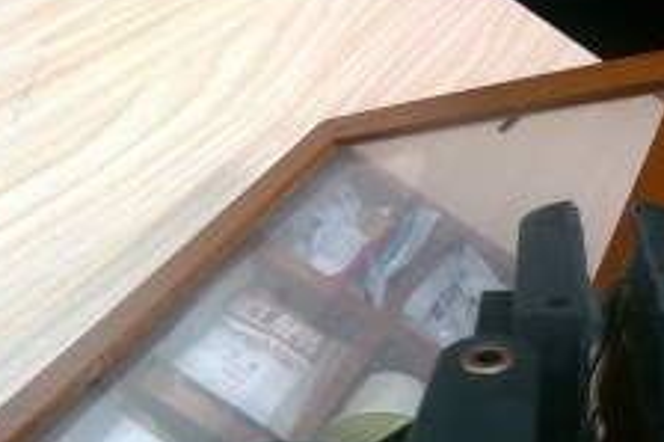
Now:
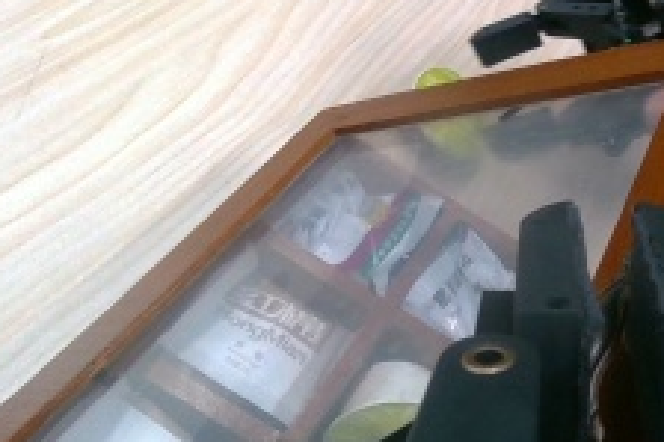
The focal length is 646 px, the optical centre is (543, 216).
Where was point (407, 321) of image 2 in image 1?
[403, 334]
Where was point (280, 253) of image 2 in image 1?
[277, 263]
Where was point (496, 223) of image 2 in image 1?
[493, 238]
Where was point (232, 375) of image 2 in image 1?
[226, 385]
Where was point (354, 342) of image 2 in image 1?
[349, 354]
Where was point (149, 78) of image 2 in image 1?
[148, 86]
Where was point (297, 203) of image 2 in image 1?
[296, 213]
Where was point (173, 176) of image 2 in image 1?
[169, 184]
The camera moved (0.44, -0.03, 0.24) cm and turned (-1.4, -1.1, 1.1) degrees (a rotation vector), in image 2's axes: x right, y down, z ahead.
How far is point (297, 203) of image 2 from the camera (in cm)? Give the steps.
Same point in image 1: (296, 213)
Lens distortion: small
With the camera's turn undone = (296, 213) rotated by (1.4, 1.1, -1.1) degrees = (310, 202)
Parallax in x = 310 - 297 = 13 px
Pixels from centre = 310 - 543 = -233 px
Depth = (focal length × move right - pixels from centre × move ahead) / parallax = (646 × 0.44 - (-233) × 0.24) / 13 = (284.24 - (-55.92)) / 13 = 340.16 / 13 = 26.2 cm
